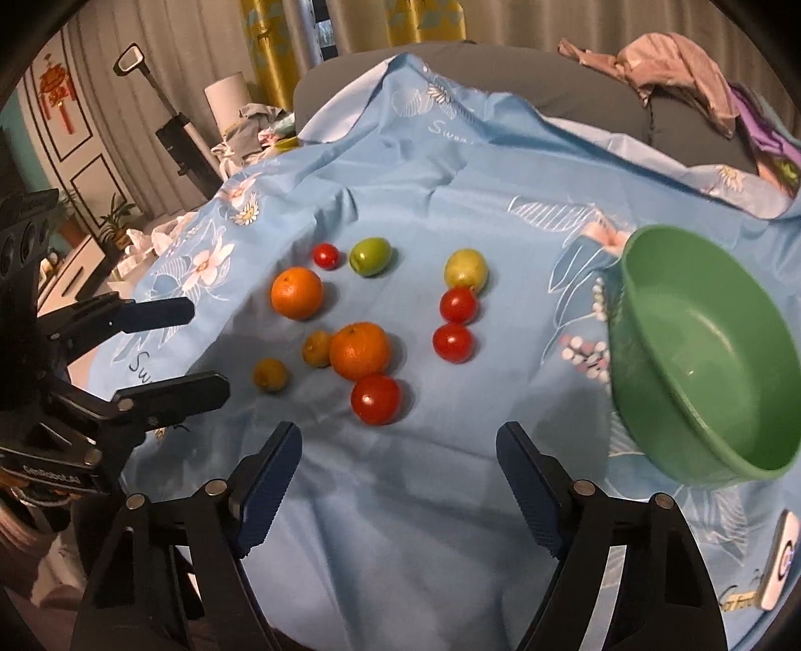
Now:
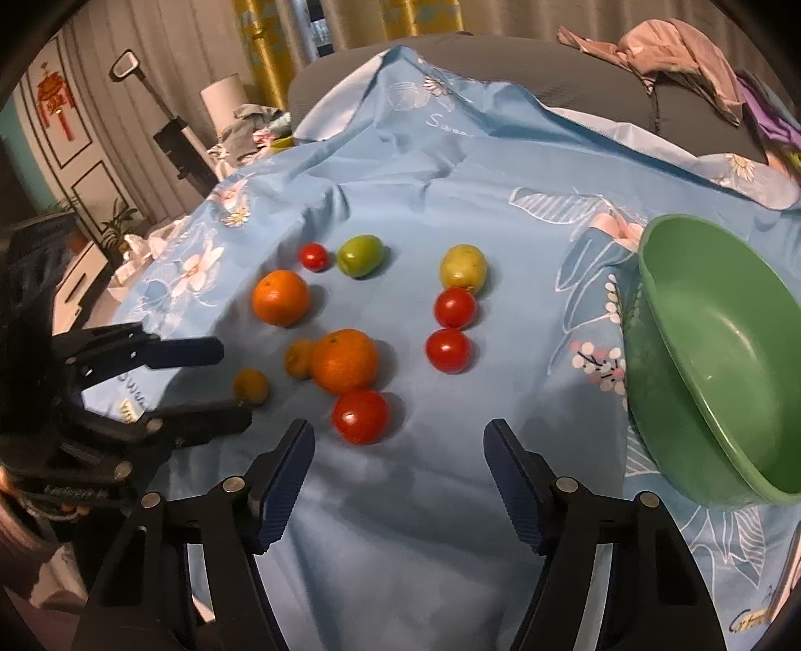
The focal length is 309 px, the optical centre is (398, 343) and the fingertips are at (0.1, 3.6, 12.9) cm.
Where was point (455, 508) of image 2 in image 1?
[462, 480]
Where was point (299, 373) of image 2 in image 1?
[316, 362]
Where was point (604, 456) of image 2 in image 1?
[590, 437]
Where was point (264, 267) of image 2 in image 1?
[279, 264]
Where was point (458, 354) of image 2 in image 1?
[462, 345]
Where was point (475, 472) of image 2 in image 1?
[478, 449]
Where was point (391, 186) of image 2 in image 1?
[397, 191]
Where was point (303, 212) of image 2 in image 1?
[315, 213]
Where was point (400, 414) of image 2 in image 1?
[411, 397]
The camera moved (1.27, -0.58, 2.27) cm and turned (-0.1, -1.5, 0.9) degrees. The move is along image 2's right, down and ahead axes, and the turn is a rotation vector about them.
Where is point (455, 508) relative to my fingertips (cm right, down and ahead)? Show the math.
In image 1: (462, 480)
Lens distortion: too large to triangulate
Estimated depth ~ 13.2 cm
Right of the camera ~ 2.7 cm
Down from the camera ~ 8.0 cm
From the fingertips = (right, down, depth) - fingertips = (2.7, 8.0, 13.2) - (0.1, 3.6, 12.9) = (2.6, 4.4, 0.3) cm
Would the fingertips close on that exact spot? no
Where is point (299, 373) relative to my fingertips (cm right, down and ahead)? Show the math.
In image 1: (316, 362)
Lens distortion: too large to triangulate
Estimated depth ~ 19.9 cm
Right of the camera ~ -6.7 cm
Down from the camera ~ 2.1 cm
From the fingertips = (right, down, depth) - fingertips = (-6.7, 2.1, 19.9) - (0.1, 3.6, 12.9) = (-6.8, -1.5, 7.0) cm
Would the fingertips close on that exact spot? no
